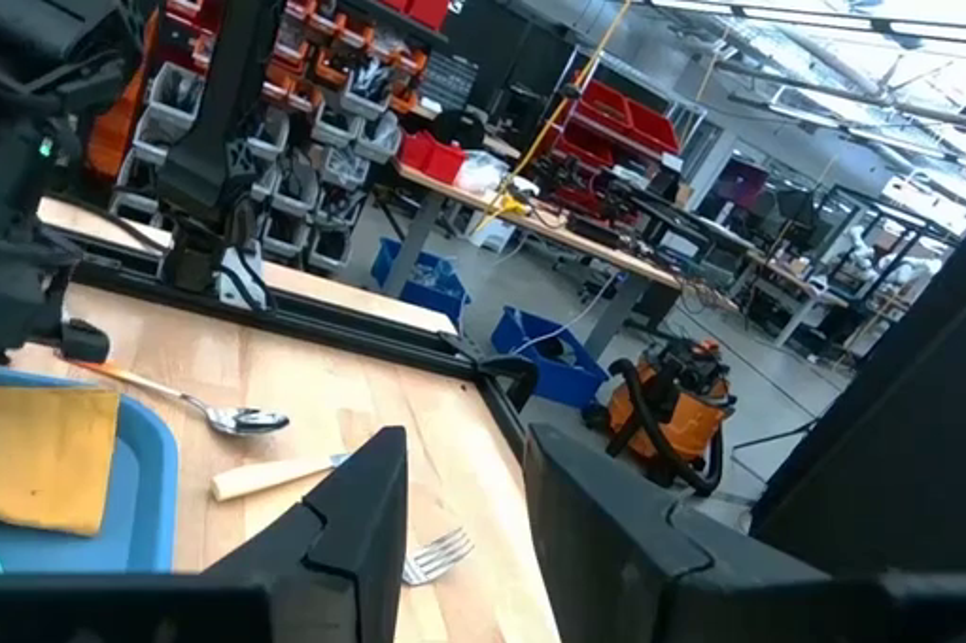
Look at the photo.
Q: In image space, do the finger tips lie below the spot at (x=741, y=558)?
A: No.
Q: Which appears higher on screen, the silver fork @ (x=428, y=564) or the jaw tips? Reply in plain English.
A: In the camera image, the jaw tips appear higher than the silver fork @ (x=428, y=564).
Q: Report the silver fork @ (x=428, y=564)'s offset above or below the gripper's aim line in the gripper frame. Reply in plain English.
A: The up/down offset of the silver fork @ (x=428, y=564) from the tool axis, in the gripper's own frame, is 26.3 cm down.
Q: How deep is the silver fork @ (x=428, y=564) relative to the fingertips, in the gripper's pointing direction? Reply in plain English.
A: The approach depth from the fingertips to the silver fork @ (x=428, y=564) is about 27.8 cm.
